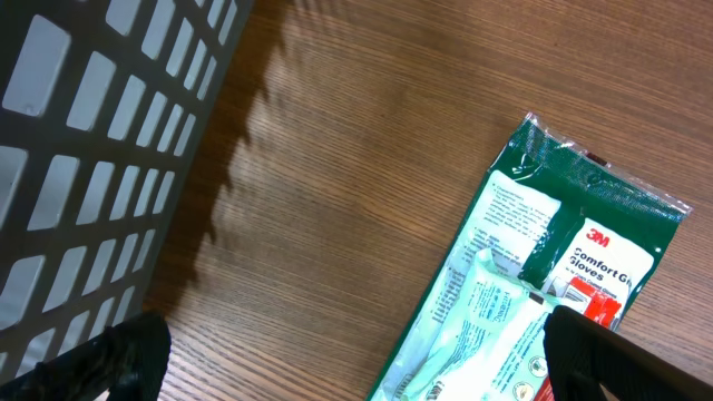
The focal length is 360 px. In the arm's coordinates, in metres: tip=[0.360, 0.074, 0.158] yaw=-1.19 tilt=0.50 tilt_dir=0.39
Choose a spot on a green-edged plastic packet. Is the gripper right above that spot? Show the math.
Green-edged plastic packet: pixel (570, 221)
Going straight down, the gripper lands at: (356, 256)
Error right in the picture ~ 0.151 m
Error up in the picture ~ 0.029 m
Picture right, in the arm's axes = (cos(yaw), sin(yaw)) = (cos(-1.19), sin(-1.19)) = (0.372, -0.928)
Picture up, in the arm's axes = (-sin(yaw), cos(yaw)) = (0.928, 0.372)
Move = error right * picture right + error up * picture up = 0.151 * (0.372, -0.928) + 0.029 * (0.928, 0.372) = (0.083, -0.129) m
Goal = tip + move = (0.360, 0.074) + (0.083, -0.129) = (0.443, -0.055) m
Length of the move = sqrt(0.083**2 + (-0.129)**2) = 0.153 m
Lined up (within 0.02 m)? 0.153 >= 0.02, so no
